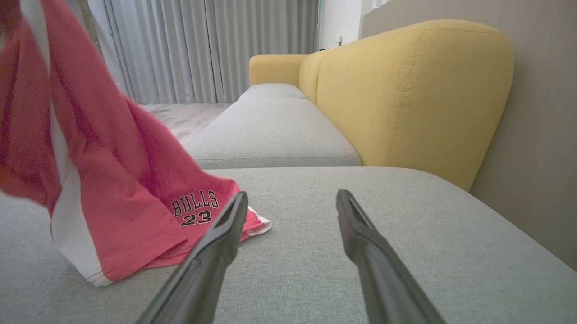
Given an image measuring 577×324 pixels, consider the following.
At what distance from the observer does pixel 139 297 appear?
0.199 meters

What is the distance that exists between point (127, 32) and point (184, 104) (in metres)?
1.215

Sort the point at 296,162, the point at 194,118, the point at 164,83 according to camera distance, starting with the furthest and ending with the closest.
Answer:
the point at 164,83
the point at 194,118
the point at 296,162

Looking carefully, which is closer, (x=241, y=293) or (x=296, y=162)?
(x=241, y=293)

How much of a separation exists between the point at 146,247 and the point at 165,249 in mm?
18

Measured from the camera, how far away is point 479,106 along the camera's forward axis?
1.731ft

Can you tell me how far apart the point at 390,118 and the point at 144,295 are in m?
0.614

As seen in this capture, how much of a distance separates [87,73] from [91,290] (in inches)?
7.75

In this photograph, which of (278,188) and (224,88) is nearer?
(278,188)

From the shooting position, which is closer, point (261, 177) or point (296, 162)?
point (261, 177)

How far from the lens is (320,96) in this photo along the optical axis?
1.439m

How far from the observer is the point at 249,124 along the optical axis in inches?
32.06

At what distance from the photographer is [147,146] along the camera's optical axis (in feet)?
0.809

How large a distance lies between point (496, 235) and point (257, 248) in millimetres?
324

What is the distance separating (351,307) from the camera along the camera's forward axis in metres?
0.199

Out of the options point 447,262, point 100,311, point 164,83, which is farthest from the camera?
point 164,83

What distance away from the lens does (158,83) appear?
132.59 inches

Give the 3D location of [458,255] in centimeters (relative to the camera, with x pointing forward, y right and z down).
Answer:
(25.5, 19.9, 8.9)

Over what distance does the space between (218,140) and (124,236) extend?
20.36 inches

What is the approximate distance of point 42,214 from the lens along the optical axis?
0.992 ft

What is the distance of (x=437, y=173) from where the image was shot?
0.611m

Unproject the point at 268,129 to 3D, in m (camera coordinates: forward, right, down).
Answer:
(0.767, -0.069, -0.174)

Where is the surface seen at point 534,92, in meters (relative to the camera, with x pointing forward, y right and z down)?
(0.484, 0.570, -0.204)
